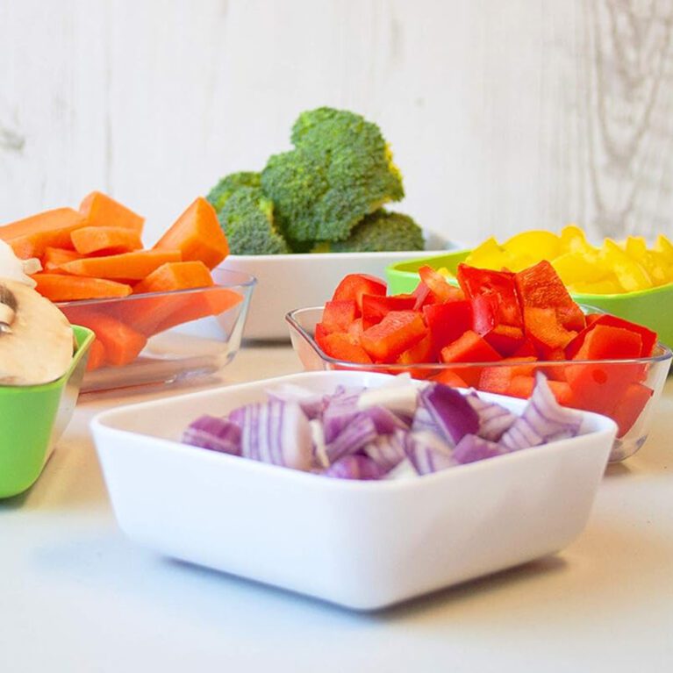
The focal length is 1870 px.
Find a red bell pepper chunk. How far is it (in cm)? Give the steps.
Pixel: (613, 323)
Opposite edges: (577, 334), (655, 333)
Apparent size = √((655 − 577)² + (334 − 333)²) = 78 px
Actual size ≈ 2.7 cm
Distance = focal length × actual size ÷ apparent size = 1870 × 2.7 ÷ 78 = 64.7 cm
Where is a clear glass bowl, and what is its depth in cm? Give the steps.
Pixel: (164, 332)
Opposite edges: (90, 354), (247, 310)
Apparent size = √((247 − 90)² + (354 − 310)²) = 163 px
Actual size ≈ 6.6 cm
Distance = focal length × actual size ÷ apparent size = 1870 × 6.6 ÷ 163 = 75.7 cm
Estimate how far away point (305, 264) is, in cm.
86.1
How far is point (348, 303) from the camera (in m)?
0.672
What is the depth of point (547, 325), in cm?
64.5
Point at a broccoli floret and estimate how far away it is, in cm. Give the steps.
Pixel: (330, 176)
Opposite edges: (281, 229), (377, 127)
Apparent size = √((377 − 281)² + (229 − 127)²) = 140 px
Actual size ≈ 6.8 cm
Distance = focal length × actual size ÷ apparent size = 1870 × 6.8 ÷ 140 = 90.8 cm
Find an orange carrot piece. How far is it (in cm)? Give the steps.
Pixel: (122, 264)
Opposite edges: (61, 269), (179, 258)
Apparent size = √((179 − 61)² + (269 − 258)²) = 119 px
Actual size ≈ 4.8 cm
Distance = focal length × actual size ÷ apparent size = 1870 × 4.8 ÷ 119 = 75.4 cm
